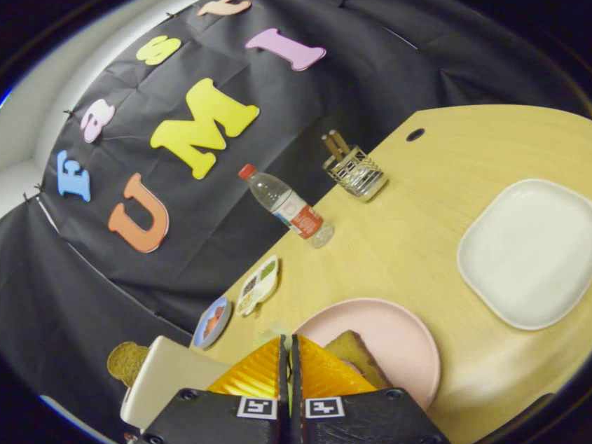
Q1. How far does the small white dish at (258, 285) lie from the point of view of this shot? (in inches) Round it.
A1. It's about 21 in away.

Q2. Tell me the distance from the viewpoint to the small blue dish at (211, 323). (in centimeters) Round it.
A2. About 56 cm from the camera.

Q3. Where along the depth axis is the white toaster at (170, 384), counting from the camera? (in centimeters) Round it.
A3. Around 18 cm.

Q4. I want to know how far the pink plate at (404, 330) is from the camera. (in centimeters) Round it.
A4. Roughly 17 cm from the viewpoint.

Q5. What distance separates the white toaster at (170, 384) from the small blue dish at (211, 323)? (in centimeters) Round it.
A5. Roughly 39 cm.

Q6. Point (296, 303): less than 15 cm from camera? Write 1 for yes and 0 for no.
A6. 0

